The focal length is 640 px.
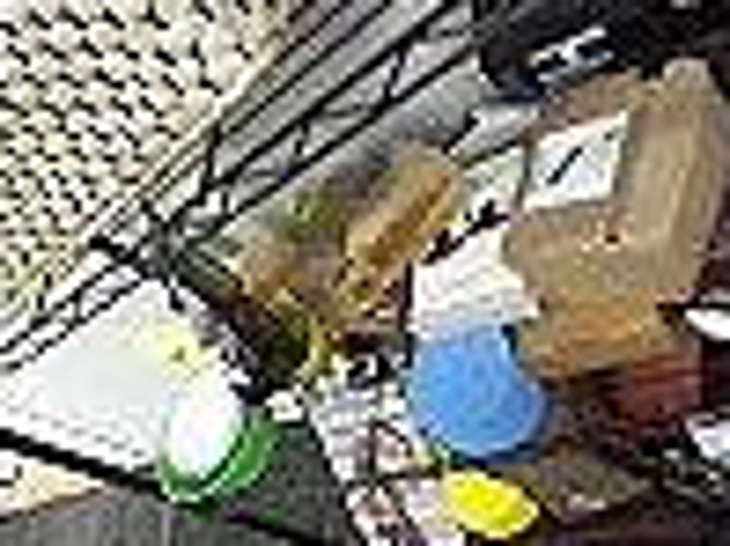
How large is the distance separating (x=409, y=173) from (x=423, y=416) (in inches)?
9.65

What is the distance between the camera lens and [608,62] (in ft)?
2.01

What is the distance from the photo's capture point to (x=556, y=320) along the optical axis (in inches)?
24.56

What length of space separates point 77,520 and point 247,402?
197.2 cm

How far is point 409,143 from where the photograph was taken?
2.289ft

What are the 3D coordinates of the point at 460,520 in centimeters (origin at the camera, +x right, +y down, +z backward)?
(13.7, 36.0, -95.1)

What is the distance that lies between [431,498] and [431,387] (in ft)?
1.46

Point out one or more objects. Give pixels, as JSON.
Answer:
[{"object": "basket", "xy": [40, 84]}]

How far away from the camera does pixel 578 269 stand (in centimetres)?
53.8

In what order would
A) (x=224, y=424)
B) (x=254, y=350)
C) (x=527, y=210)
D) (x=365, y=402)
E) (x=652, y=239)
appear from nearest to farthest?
(x=652, y=239), (x=527, y=210), (x=254, y=350), (x=224, y=424), (x=365, y=402)

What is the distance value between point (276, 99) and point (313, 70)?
67mm

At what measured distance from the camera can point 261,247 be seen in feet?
3.31

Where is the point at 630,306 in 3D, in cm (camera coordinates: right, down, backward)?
(22.1, 2.8, -57.0)

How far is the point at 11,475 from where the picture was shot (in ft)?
9.36

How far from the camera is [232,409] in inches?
33.99

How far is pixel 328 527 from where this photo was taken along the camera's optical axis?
5.017 feet

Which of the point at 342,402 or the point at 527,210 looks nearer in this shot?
the point at 527,210

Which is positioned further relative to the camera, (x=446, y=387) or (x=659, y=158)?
(x=446, y=387)
